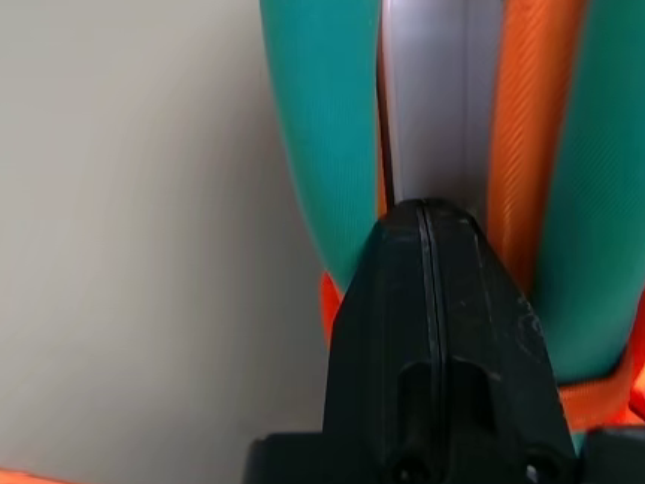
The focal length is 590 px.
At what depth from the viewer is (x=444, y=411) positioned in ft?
0.236

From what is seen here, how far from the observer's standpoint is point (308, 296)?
236 mm

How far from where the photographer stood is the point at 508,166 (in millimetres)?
94

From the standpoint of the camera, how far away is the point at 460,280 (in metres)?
0.087

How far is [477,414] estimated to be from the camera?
7.1 cm

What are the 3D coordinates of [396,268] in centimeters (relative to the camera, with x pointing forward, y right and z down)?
(9.1, 1.1, 0.4)

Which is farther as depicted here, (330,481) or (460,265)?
(460,265)

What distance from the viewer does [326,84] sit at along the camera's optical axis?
9.0 cm

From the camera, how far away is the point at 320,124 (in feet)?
0.305

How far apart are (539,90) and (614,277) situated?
0.107ft

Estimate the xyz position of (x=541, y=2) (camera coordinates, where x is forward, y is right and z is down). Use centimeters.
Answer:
(8.0, 3.2, -3.5)

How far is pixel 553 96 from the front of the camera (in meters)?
0.086

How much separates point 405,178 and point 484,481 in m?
0.064

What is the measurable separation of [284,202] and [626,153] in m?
0.189

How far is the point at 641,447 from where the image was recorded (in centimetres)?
6.3

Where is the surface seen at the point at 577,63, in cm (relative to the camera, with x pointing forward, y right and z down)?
(8.2, 3.7, -2.6)

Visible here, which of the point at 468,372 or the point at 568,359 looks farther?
the point at 568,359

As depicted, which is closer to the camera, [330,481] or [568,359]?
[330,481]

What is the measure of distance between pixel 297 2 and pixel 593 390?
0.085 meters

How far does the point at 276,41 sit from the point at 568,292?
62 mm
